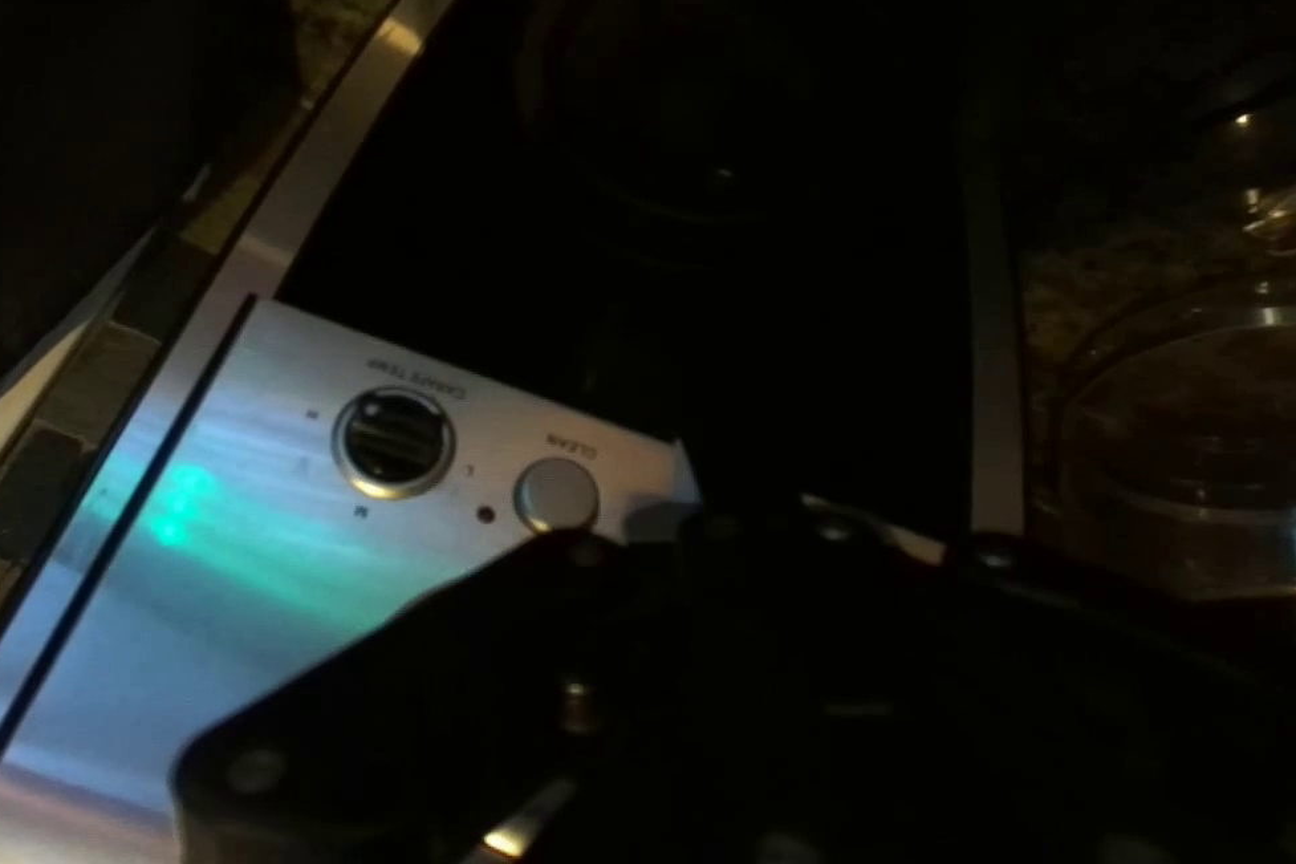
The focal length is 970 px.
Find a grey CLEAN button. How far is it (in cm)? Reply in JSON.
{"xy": [553, 487], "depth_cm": 16.4}
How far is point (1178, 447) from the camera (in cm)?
44.9
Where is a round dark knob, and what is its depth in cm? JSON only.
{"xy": [394, 441], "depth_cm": 16.2}
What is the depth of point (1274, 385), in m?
0.41
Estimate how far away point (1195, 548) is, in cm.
41.7
